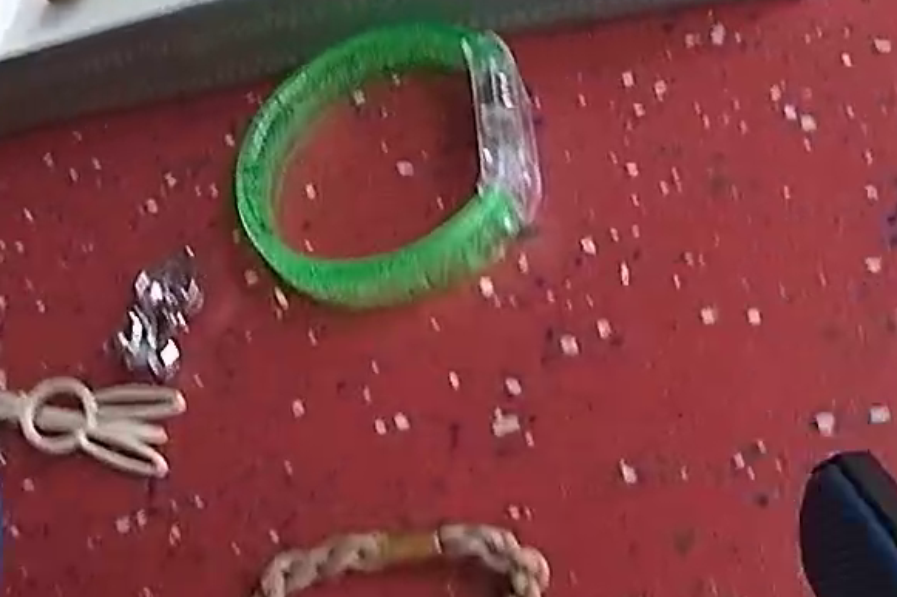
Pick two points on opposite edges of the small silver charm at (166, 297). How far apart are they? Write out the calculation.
Actual size ≈ 3.5 cm
Edge pixels: (136, 380), (185, 248)
Size in the image = √((185 − 136)² + (380 − 248)²) = 141 px
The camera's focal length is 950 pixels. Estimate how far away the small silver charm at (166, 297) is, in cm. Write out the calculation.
Distance from the camera = focal length × actual size / size in the image = 950 × 3.5 / 141 = 23.6 cm
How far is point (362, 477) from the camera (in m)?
0.186
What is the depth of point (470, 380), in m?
0.190
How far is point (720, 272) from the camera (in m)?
0.183
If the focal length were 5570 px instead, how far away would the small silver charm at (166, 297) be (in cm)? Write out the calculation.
Distance from the camera = focal length × actual size / size in the image = 5570 × 3.5 / 141 = 138.3 cm
